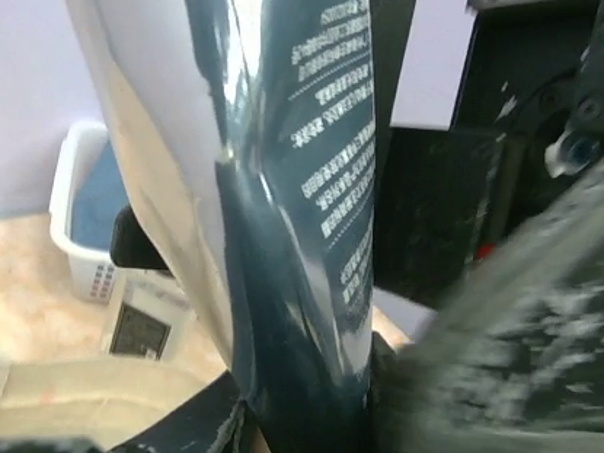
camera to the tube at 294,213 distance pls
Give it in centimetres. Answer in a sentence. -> The z-distance from the camera to the tube at 294,213 is 7.8 centimetres.
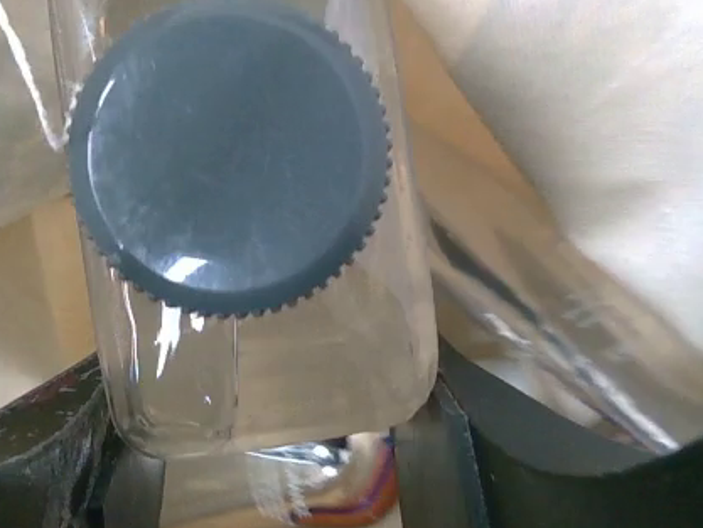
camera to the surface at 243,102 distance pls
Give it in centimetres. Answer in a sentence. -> The z-distance from the camera to the surface at 243,102 is 6.6 centimetres.
